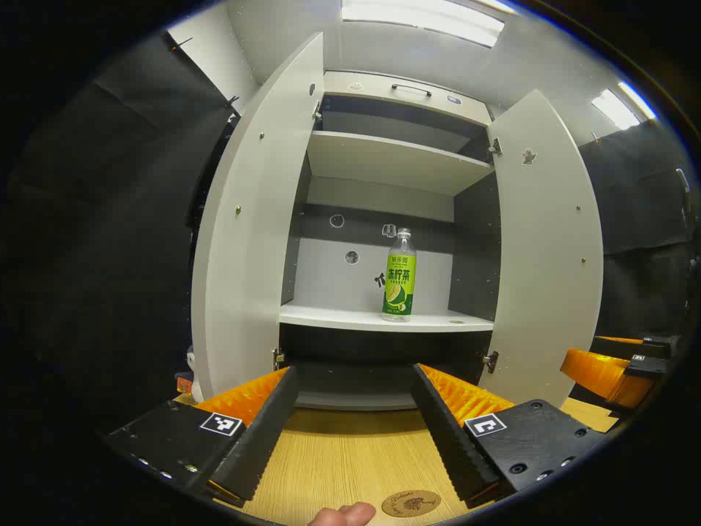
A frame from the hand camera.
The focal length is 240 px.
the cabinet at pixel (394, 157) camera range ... 51.7 centimetres.
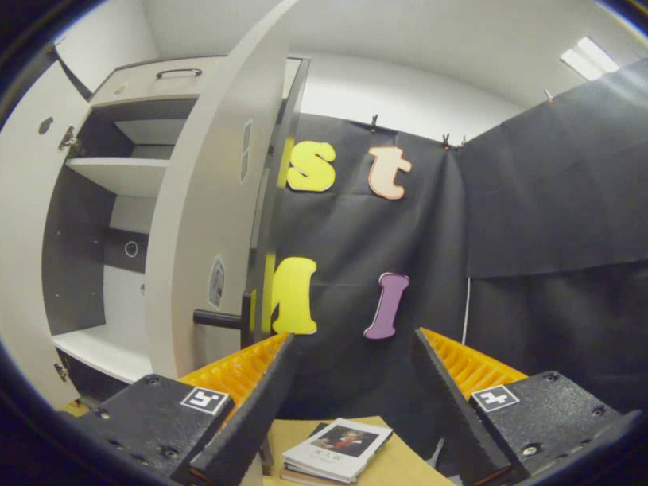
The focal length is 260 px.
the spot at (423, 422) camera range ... 81.0 centimetres.
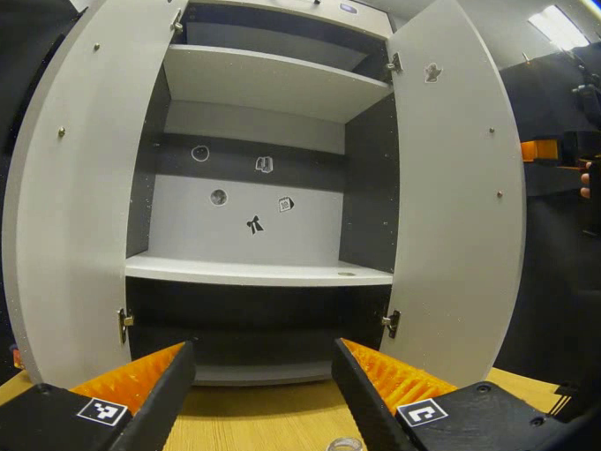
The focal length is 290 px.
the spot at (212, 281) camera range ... 36.1 centimetres.
